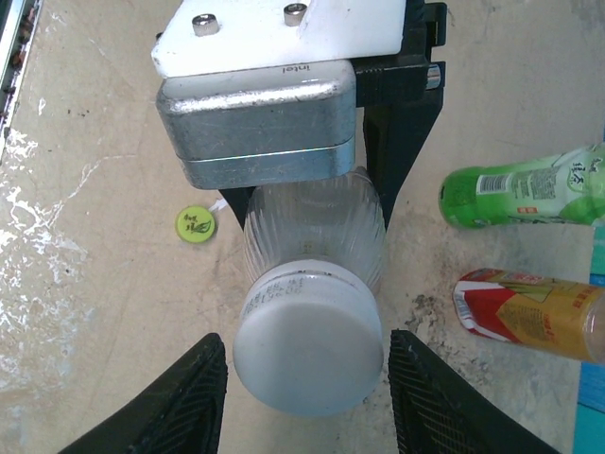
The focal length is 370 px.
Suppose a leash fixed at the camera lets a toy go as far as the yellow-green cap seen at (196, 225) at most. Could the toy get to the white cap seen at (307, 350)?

Yes.

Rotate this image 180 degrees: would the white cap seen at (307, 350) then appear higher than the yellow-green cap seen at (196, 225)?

Yes.

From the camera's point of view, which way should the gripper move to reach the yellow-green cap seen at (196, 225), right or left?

Left.

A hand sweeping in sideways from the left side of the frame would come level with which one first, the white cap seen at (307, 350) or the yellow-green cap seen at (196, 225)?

The yellow-green cap.

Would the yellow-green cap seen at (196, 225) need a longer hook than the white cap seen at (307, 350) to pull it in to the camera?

Yes.

